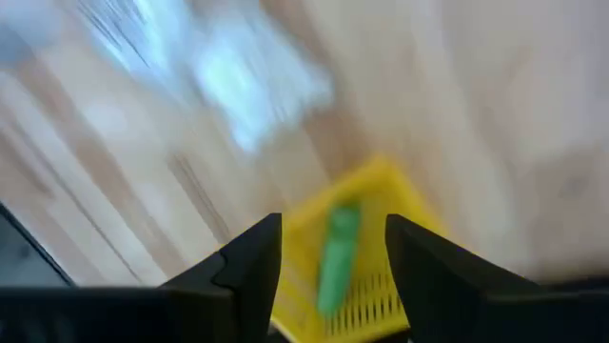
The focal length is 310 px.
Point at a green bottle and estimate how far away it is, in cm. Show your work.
Position in the image: (345, 215)
Endpoints: (322, 256), (353, 262)
Apparent size = √((353 − 322)² + (262 − 256)²) = 32 px
Physical size ≈ 2.4 cm
Depth = focal length × physical size / apparent size = 310 × 2.4 / 32 = 23.2 cm
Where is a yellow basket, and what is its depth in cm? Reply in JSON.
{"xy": [368, 318], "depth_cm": 24.6}
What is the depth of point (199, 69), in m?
0.215
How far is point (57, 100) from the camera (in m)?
0.274
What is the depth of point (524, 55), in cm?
18.9
